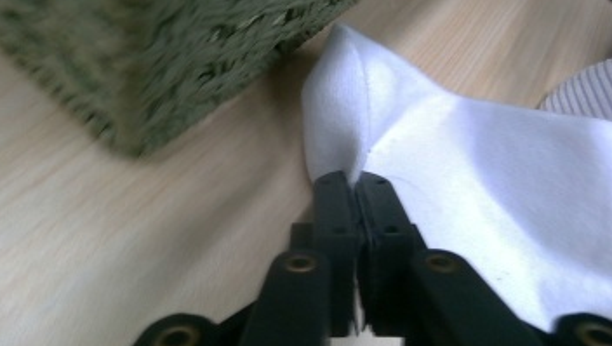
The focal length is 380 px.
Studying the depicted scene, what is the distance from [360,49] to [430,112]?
1.74 inches

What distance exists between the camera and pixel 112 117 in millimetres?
80

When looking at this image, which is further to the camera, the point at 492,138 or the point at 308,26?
the point at 492,138

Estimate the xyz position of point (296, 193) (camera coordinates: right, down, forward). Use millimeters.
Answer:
(-3, 6, 112)

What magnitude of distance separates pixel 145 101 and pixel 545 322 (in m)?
0.136

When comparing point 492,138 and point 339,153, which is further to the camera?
point 492,138

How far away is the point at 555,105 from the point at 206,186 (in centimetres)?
18.3

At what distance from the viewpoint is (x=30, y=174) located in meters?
0.087

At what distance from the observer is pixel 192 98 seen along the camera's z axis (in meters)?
0.093

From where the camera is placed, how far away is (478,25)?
0.195 metres

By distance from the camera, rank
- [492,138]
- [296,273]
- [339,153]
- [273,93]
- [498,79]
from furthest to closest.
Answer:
1. [498,79]
2. [492,138]
3. [273,93]
4. [339,153]
5. [296,273]

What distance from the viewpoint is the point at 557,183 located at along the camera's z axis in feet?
0.470

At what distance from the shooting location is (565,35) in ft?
0.777

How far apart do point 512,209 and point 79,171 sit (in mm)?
142

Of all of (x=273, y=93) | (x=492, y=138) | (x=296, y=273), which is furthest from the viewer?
(x=492, y=138)

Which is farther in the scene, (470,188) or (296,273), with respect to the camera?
(470,188)

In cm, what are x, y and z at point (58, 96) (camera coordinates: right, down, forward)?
(-5.9, -1.8, 9.1)

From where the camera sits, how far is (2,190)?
8.3cm

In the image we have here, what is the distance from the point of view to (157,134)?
9.3 centimetres

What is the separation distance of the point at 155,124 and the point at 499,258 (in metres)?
0.117

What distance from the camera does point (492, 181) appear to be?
0.142 meters

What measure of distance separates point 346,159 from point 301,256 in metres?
0.038

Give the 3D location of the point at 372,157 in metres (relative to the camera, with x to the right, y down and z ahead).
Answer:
(0.021, -0.005, 0.119)
